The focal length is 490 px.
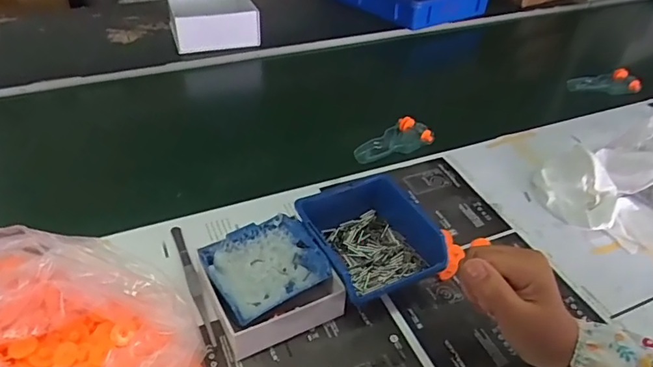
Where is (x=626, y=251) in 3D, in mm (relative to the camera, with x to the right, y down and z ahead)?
(329, 74, 537)

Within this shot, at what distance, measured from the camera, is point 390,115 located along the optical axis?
123.8 centimetres

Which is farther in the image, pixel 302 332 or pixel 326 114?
pixel 326 114

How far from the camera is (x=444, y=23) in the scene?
1.006m

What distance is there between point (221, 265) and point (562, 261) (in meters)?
0.357

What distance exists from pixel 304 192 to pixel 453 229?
0.591ft

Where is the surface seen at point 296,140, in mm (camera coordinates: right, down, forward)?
(-74, -104, 1193)

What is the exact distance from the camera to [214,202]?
1.190m

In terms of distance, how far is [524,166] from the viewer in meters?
0.645

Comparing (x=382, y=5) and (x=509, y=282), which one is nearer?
(x=509, y=282)

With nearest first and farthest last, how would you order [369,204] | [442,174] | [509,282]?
[509,282] → [369,204] → [442,174]

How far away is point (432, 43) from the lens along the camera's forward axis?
1.056 meters

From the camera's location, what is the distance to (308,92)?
1.081 meters

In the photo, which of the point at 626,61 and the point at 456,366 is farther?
the point at 626,61

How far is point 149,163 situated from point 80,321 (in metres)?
0.667

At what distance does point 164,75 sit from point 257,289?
56.4 cm

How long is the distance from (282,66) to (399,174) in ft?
1.463

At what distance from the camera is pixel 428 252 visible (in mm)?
499

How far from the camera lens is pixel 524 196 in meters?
0.598

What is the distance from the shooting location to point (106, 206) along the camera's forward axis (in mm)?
1063

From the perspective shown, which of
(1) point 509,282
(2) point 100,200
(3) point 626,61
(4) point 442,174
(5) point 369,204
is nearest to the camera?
(1) point 509,282

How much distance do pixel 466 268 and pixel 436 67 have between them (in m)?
0.852

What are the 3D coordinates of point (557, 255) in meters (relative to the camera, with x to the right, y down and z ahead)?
(0.249, 0.078, 0.529)
